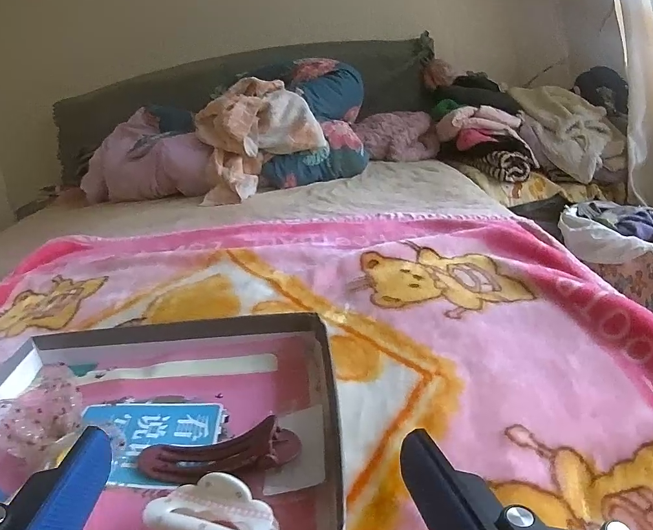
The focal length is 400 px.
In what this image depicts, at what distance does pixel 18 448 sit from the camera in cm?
18.9

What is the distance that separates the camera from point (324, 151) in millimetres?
1176

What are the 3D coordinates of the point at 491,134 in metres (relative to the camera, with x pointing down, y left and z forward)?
(-0.526, -0.661, 1.416)

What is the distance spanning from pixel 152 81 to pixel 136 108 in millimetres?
181

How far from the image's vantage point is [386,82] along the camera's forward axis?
1.833m

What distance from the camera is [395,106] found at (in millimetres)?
1836

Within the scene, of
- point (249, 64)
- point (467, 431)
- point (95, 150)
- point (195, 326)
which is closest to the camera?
point (467, 431)

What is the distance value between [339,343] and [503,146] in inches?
54.09

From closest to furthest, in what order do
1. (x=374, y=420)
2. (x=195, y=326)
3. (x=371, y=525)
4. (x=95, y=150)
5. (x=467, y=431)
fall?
1. (x=371, y=525)
2. (x=467, y=431)
3. (x=374, y=420)
4. (x=195, y=326)
5. (x=95, y=150)

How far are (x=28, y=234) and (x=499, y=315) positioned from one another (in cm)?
146.4

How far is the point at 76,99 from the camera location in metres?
1.918

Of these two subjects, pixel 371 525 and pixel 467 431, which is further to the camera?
pixel 467 431

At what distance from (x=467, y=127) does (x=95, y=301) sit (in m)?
1.439

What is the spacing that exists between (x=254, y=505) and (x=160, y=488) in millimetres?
80

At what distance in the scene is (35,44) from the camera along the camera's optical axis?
185.9cm

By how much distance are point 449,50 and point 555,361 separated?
213.7 centimetres

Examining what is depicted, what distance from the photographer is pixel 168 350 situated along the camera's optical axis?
34.1cm

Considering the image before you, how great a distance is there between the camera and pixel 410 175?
122.7cm

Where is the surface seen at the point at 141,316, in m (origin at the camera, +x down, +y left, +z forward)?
(0.059, 0.221, 0.438)

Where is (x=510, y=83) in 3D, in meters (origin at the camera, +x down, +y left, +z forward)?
(-1.070, -1.092, 1.952)

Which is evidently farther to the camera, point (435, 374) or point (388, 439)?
point (435, 374)

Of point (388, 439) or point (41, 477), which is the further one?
point (388, 439)

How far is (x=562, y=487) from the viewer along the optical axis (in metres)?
0.190
